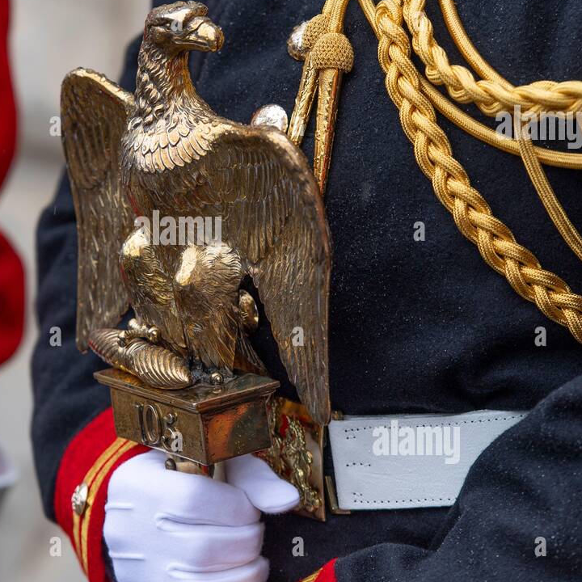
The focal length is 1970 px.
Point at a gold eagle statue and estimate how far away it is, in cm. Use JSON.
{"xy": [203, 204], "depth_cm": 102.3}
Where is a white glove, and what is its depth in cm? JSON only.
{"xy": [191, 541], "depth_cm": 106.1}
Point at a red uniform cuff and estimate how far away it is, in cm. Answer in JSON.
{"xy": [92, 516], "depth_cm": 112.3}
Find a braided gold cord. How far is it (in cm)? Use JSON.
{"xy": [464, 191], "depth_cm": 98.1}
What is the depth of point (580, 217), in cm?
98.1
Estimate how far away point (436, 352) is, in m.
1.007
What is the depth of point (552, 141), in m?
0.967
